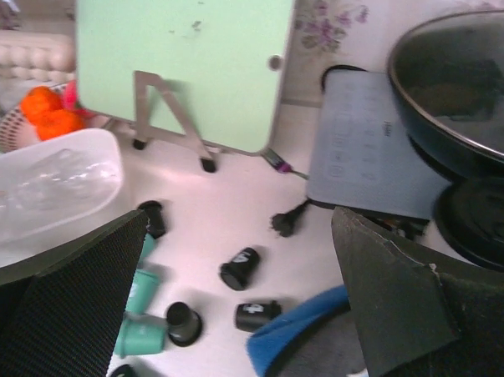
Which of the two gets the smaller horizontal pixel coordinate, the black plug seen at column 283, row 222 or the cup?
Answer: the cup
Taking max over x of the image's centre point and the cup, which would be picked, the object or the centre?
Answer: the centre
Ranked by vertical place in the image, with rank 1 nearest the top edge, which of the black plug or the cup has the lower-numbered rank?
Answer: the black plug
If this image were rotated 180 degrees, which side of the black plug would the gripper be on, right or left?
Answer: right
